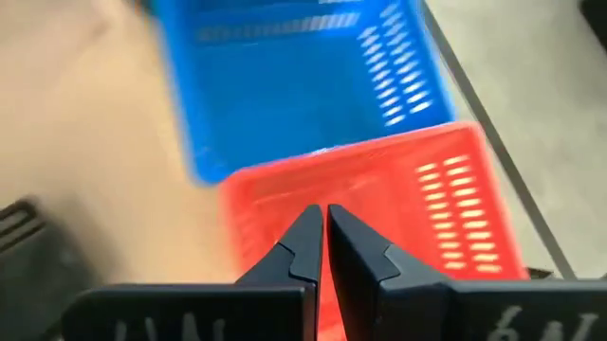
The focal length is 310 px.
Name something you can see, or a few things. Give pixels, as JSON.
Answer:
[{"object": "red basket", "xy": [417, 200]}]

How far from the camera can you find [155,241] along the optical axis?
0.32m

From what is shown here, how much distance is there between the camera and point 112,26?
1.128ft

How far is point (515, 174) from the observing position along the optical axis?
1.57 metres

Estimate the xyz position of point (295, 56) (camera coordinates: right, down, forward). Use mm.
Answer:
(-10, -145, 386)

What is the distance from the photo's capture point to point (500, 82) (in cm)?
165.5

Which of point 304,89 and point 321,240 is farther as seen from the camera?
point 304,89

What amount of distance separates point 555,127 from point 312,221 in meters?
2.16

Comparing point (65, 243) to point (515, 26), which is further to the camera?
point (515, 26)

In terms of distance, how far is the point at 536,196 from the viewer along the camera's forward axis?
5.185 feet

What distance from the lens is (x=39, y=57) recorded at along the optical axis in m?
0.32

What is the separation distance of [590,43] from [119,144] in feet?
8.70

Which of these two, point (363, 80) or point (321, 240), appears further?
point (363, 80)

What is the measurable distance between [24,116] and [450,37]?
5.965ft

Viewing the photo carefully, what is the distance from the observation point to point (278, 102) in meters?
0.37

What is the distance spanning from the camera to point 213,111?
0.35 metres

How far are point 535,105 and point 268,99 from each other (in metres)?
1.90

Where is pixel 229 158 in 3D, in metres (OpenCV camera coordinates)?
(-0.083, -0.014, 0.344)
